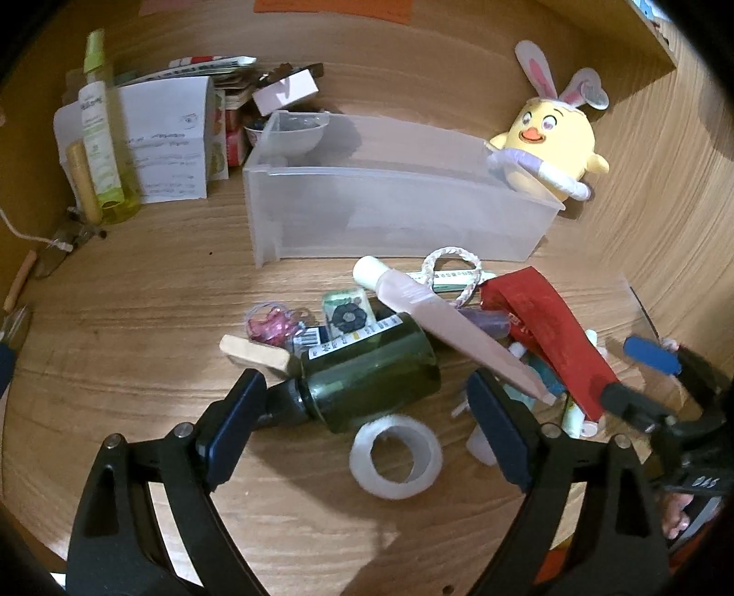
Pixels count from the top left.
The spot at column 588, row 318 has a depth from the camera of 217 mm.
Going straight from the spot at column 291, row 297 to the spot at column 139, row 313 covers 115 mm.
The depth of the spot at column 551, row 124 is 278 mm.
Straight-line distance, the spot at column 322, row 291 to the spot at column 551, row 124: 385 mm.
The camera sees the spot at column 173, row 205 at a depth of 237 mm.
